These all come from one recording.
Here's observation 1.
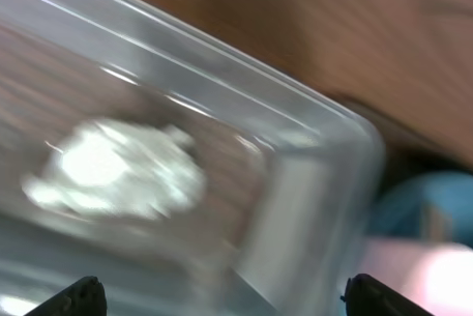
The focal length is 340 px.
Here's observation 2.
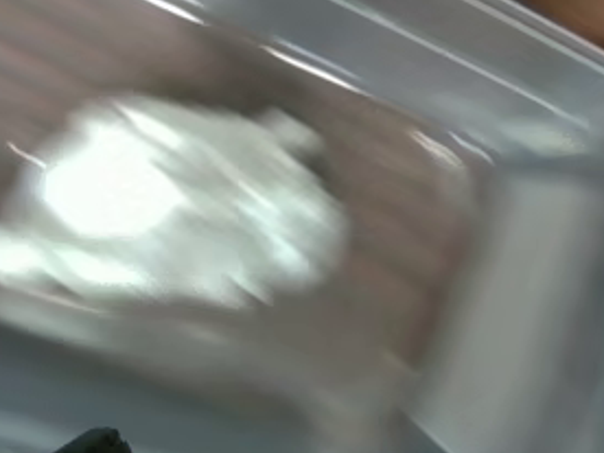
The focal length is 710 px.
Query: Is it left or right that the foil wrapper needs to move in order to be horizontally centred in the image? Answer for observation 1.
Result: Right.
